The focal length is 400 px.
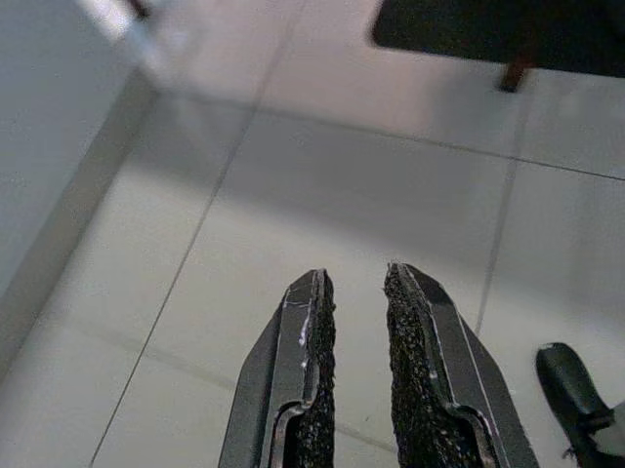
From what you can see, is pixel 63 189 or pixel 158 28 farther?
pixel 158 28

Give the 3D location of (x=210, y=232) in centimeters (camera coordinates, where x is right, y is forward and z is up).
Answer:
(-21.9, 83.4, 0.1)

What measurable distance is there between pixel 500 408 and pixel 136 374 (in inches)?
32.38

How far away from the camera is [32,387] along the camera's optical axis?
806mm

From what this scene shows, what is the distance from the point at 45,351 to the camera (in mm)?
827

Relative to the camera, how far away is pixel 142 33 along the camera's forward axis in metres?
1.117

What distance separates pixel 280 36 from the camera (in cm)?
100.0

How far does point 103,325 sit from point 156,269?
155 millimetres

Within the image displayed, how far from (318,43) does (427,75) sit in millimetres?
278

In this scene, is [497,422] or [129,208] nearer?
[497,422]

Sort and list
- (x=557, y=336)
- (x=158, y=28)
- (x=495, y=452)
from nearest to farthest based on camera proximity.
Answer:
(x=495, y=452)
(x=557, y=336)
(x=158, y=28)

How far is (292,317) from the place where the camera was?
0.265ft

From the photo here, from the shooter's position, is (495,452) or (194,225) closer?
(495,452)

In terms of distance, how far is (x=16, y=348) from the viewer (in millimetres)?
849

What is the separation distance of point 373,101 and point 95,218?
2.225 ft

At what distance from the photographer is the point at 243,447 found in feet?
0.209

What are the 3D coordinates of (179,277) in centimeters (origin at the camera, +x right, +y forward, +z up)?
(-27.8, 81.2, -9.1)

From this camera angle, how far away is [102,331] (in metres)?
0.810

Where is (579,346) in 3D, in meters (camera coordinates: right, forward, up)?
(0.402, 0.603, -0.173)

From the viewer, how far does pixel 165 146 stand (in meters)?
0.936

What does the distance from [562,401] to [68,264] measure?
97.1 cm

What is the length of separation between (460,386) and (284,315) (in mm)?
35

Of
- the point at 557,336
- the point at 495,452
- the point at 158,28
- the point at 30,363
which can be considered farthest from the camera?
the point at 158,28
